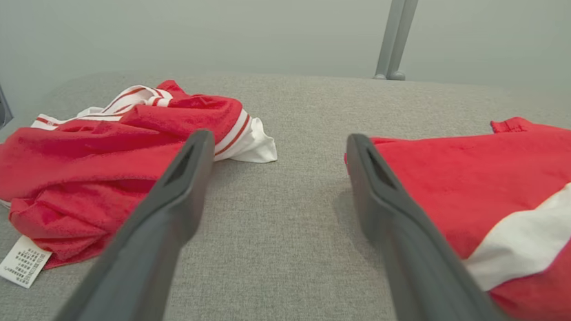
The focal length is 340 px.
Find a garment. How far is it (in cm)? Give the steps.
Position in the image: (72, 171)
Edge pixels: (9, 216), (230, 98)
Span in pixels = sqrt((230 - 9)**2 + (216 - 98)**2) = 251 px
Physical span ~ 16.5 cm
Distance from the camera = focal length * physical span / span in pixels = 340 * 16.5 / 251 = 22.4 cm
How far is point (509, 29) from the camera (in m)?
0.760
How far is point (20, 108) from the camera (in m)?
0.825
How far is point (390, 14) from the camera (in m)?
0.727
